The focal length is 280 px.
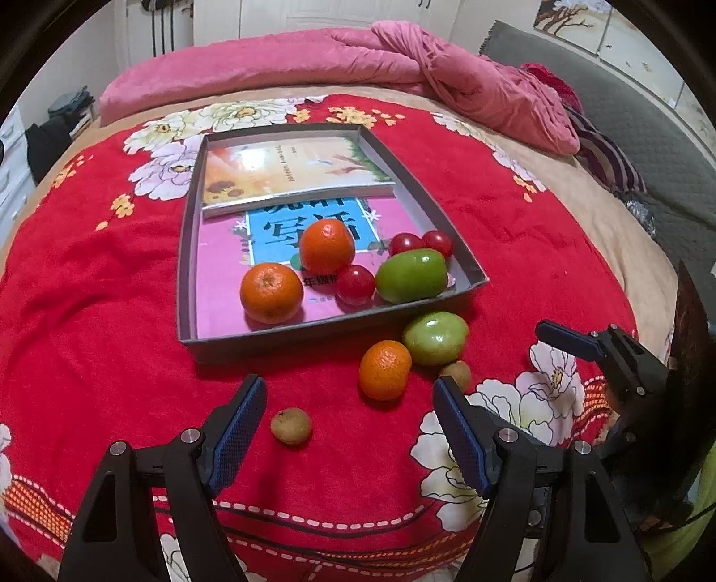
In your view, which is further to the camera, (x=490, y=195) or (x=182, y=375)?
(x=490, y=195)

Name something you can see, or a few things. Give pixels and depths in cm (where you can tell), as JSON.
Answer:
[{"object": "rumpled pink duvet", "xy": [403, 63]}, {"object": "green fruit", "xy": [412, 274], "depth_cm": 18.0}, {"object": "grey tray", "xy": [188, 251], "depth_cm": 18.6}]

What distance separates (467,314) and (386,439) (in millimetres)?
124

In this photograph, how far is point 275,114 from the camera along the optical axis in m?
0.368

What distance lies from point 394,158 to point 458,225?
0.109 meters

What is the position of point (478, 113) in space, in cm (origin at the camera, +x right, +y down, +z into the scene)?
(32.4, -49.6, 52.9)

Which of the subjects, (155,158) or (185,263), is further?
(155,158)

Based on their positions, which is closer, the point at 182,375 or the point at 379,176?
the point at 182,375

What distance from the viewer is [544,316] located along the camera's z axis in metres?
0.230

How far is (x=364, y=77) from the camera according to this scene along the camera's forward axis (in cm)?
55.8

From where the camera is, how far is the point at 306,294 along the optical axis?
0.203 meters

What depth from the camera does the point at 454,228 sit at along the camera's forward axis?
0.230 meters

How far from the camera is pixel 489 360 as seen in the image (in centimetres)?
20.2

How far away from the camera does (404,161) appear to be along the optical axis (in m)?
0.335

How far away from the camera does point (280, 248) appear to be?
223mm

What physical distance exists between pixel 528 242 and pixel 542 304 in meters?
0.101

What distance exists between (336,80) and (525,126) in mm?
528

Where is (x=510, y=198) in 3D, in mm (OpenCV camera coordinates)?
(227, -155, 328)
